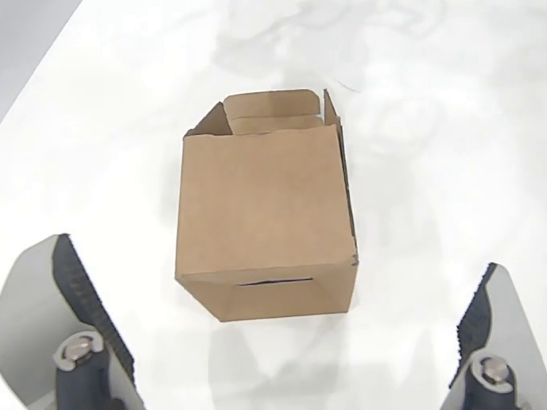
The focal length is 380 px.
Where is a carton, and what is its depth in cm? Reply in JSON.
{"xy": [265, 239], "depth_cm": 17.1}
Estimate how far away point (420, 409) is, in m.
0.209
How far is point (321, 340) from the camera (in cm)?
22.9
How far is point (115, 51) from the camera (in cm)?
35.4
